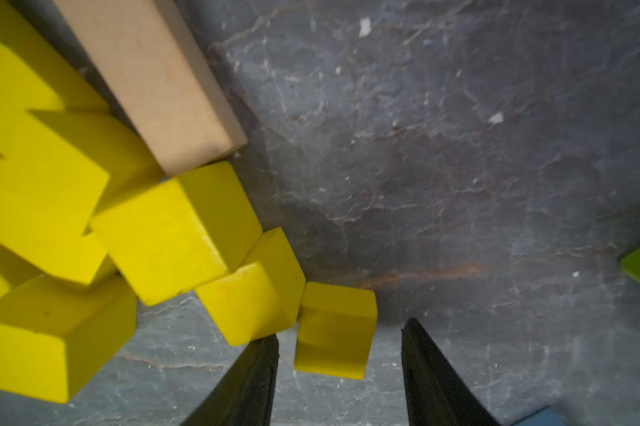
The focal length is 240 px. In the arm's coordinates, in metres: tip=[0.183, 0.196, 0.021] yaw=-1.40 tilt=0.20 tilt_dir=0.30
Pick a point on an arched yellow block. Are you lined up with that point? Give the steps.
Arched yellow block: at (77, 163)
Going straight down, the gripper lands at: (338, 341)
Gap right in the picture ≈ -0.075 m
Gap up in the picture ≈ 0.066 m
Picture right, in the arm's axes = (cos(yaw), sin(yaw)) = (cos(-1.40), sin(-1.40)) = (0.170, -0.985)
Picture up, in the arm's axes = (-sin(yaw), cos(yaw)) = (0.985, 0.170)
Move = gap right · picture right + gap up · picture up = -0.075 · (0.170, -0.985) + 0.066 · (0.985, 0.170) = (0.052, 0.085) m
Goal = tip + move = (0.183, 0.196) + (0.052, 0.085) = (0.235, 0.281) m
Length of the move = √(0.052² + 0.085²) = 0.100 m
Lined up (within 0.02 m)? 0.100 ≥ 0.02, so no
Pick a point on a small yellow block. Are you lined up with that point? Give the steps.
Small yellow block: at (339, 313)
Going straight down, the gripper lands at: (338, 341)
Gap right in the picture ≈ 0.000 m
Gap up in the picture ≈ 0.013 m
Picture right, in the arm's axes = (cos(yaw), sin(yaw)) = (cos(-1.40), sin(-1.40)) = (0.170, -0.985)
Picture up, in the arm's axes = (-sin(yaw), cos(yaw)) = (0.985, 0.170)
Move = gap right · picture right + gap up · picture up = 0.000 · (0.170, -0.985) + 0.013 · (0.985, 0.170) = (0.013, 0.002) m
Goal = tip + move = (0.183, 0.196) + (0.013, 0.002) = (0.196, 0.198) m
Length of the move = √(0.013² + 0.002²) = 0.013 m
Lined up (within 0.02 m)? 0.013 < 0.02, so yes
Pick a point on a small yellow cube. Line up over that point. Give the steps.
Small yellow cube: at (65, 330)
Going straight down, the gripper lands at: (338, 341)
Gap right in the picture ≈ -0.094 m
Gap up in the picture ≈ 0.012 m
Picture right, in the arm's axes = (cos(yaw), sin(yaw)) = (cos(-1.40), sin(-1.40)) = (0.170, -0.985)
Picture up, in the arm's axes = (-sin(yaw), cos(yaw)) = (0.985, 0.170)
Move = gap right · picture right + gap up · picture up = -0.094 · (0.170, -0.985) + 0.012 · (0.985, 0.170) = (-0.004, 0.095) m
Goal = tip + move = (0.183, 0.196) + (-0.004, 0.095) = (0.179, 0.291) m
Length of the move = √((-0.004)² + 0.095²) = 0.095 m
Already lined up (within 0.02 m)? 0.095 ≥ 0.02, so no
